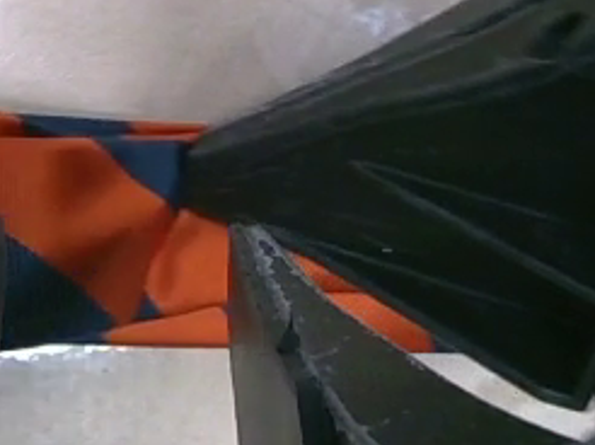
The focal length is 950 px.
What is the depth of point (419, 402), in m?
0.08
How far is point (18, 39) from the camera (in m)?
0.18
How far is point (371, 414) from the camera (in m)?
0.08
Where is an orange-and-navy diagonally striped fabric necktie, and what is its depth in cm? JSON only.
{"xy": [114, 264], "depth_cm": 16.7}
